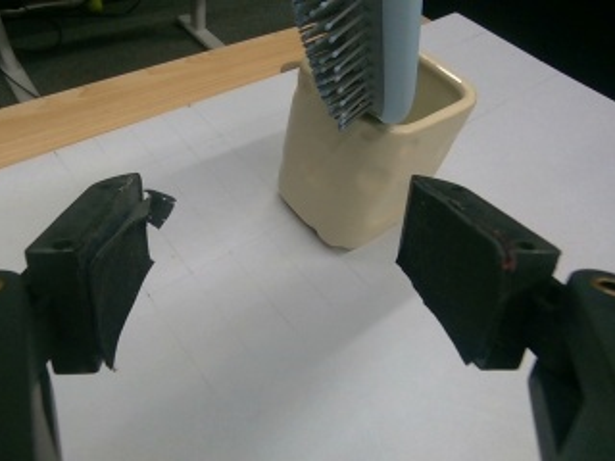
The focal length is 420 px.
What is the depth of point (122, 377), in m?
0.224
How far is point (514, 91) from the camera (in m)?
0.445
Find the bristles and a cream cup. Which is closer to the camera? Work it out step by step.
Bristles: at (337, 58), depth: about 16.2 cm
Cream cup: at (366, 168), depth: about 22.3 cm
Comparison: 16.2 < 22.3
Closer to the camera: bristles
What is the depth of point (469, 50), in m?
0.488
